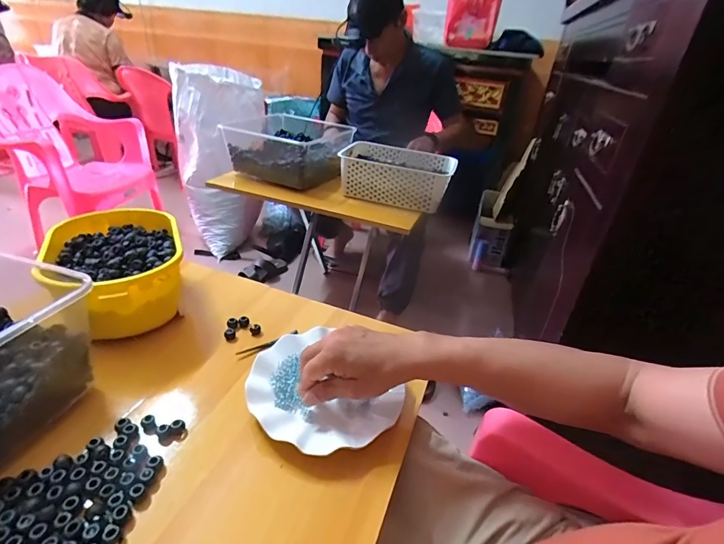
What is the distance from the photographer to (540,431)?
458mm

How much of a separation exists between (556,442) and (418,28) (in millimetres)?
2172

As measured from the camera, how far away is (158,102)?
2.161 meters

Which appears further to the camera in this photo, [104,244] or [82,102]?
[82,102]

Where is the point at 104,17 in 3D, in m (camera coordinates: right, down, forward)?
(-1.386, -1.368, 2.077)

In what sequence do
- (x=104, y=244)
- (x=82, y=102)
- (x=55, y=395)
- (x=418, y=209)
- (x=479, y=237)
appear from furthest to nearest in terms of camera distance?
(x=82, y=102), (x=479, y=237), (x=418, y=209), (x=104, y=244), (x=55, y=395)

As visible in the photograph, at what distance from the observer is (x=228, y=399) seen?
455 millimetres

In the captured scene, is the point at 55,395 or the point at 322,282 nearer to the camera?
the point at 55,395

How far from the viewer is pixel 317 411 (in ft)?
1.465

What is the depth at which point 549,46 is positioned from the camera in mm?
2221

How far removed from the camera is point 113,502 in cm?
33.8

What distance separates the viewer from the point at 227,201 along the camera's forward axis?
1.670 meters

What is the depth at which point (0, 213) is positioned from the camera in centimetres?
201.0

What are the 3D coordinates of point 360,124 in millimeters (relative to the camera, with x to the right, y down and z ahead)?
(-6, -598, 1563)

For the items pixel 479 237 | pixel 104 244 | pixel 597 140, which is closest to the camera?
pixel 104 244

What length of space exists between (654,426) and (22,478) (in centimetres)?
58.2

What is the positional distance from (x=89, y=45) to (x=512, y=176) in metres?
2.289

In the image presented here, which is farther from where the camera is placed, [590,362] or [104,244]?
[104,244]

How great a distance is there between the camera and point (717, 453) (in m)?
0.322

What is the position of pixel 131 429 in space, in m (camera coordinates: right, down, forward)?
(-0.240, 0.164, 0.402)

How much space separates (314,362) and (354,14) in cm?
116.7

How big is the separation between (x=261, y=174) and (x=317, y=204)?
0.217 meters

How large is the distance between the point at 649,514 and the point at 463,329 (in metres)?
1.226
